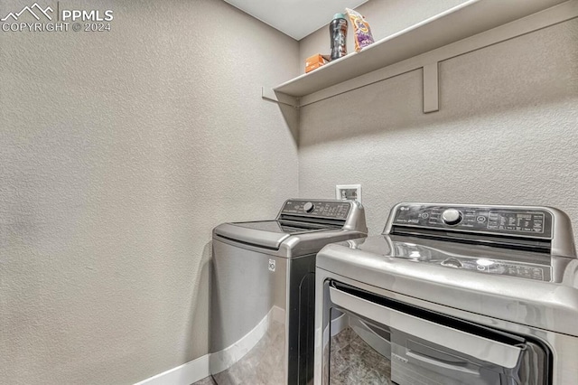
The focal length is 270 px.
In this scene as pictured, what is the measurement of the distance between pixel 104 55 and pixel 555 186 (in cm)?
199

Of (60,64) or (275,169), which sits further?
(275,169)

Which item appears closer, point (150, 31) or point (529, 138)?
point (529, 138)

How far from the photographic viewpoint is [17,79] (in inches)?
42.6

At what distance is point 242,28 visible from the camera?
176cm

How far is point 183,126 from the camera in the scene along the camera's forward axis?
1505 millimetres

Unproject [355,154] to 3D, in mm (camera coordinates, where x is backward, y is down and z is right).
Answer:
(-1715, -235, 416)

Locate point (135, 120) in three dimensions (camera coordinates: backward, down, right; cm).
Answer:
(-135, -35, -76)

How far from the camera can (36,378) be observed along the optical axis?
1.11 metres

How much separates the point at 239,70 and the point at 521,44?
1421mm

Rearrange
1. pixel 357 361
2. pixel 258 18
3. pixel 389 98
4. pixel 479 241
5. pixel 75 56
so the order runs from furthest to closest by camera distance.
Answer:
1. pixel 258 18
2. pixel 389 98
3. pixel 75 56
4. pixel 479 241
5. pixel 357 361

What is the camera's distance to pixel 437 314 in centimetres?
64

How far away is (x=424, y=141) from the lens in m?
1.41

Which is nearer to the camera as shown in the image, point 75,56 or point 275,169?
point 75,56

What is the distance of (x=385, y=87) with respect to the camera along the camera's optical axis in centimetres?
157

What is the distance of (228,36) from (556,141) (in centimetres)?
172

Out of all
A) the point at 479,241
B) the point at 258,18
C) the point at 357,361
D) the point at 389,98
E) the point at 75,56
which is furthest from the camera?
the point at 258,18

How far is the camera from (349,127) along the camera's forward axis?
1754 millimetres

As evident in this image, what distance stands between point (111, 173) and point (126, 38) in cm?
67

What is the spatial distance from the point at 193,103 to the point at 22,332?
1260 millimetres

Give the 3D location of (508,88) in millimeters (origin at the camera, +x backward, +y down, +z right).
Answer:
(-1166, -445, 938)

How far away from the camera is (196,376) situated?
59.8 inches

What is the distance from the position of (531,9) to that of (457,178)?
700mm
